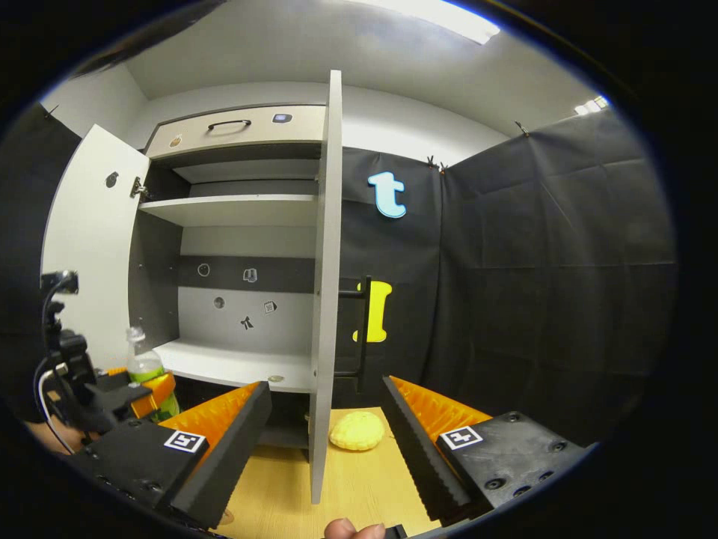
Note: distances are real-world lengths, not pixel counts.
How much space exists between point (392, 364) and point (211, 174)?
1.181 m

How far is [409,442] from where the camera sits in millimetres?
79

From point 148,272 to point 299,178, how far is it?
0.568m

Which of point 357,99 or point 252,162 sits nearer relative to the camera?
point 252,162

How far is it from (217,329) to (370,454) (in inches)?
26.99

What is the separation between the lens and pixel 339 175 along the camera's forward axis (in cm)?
21.1

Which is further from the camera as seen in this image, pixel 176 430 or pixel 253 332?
pixel 253 332

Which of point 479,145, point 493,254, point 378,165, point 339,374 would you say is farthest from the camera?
point 479,145

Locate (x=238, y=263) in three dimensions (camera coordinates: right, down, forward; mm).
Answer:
(-384, -22, 694)

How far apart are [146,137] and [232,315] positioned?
1.286 meters

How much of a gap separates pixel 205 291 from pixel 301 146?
1.932ft

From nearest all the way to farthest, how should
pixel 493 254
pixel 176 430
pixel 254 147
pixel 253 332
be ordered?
pixel 176 430, pixel 254 147, pixel 253 332, pixel 493 254

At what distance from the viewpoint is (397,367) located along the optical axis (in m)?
1.097

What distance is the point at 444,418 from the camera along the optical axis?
0.283ft

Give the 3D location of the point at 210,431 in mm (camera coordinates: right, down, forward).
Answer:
(-61, 82, 66)

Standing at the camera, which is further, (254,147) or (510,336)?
(510,336)

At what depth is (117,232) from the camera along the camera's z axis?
31.6cm

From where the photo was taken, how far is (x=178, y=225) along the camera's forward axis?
61.6cm

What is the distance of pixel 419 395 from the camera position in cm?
11.3

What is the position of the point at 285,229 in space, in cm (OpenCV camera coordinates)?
(-23.3, -14.8, 73.1)

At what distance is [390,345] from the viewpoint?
108.8cm

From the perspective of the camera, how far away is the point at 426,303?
1.163 meters

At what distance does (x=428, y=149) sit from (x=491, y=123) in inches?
48.07
